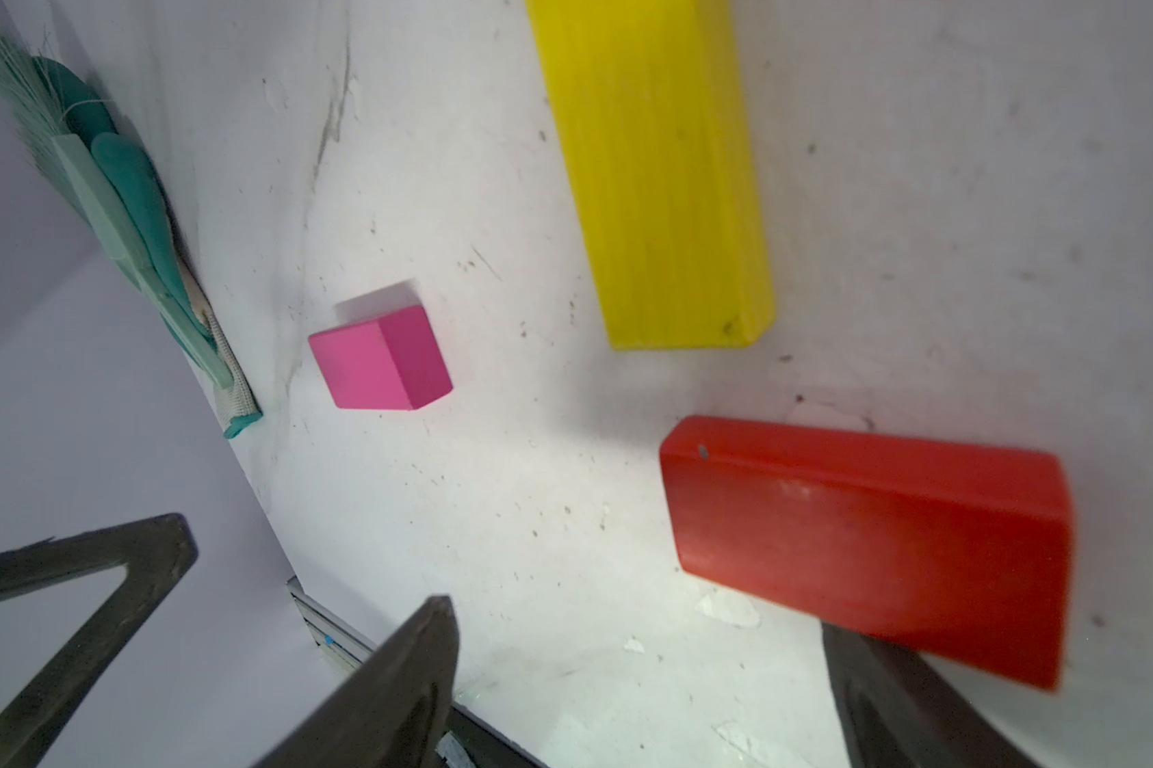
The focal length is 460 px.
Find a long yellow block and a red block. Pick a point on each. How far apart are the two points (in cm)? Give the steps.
Long yellow block: pixel (649, 145), depth ≈ 6.9 cm
Red block: pixel (870, 544), depth ≈ 7.1 cm
Difference in the image plane ≈ 6.6 cm
Depth difference = 7.1 − 6.9 = 0.2 cm
Total distance = √(difference in the image plane² + depth difference²) = √(6.6² + 0.2²) = 6.6 cm
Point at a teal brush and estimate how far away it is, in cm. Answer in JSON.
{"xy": [131, 224], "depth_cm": 26.2}
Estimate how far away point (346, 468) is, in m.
0.244
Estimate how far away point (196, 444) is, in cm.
42.9
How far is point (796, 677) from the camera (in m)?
0.110
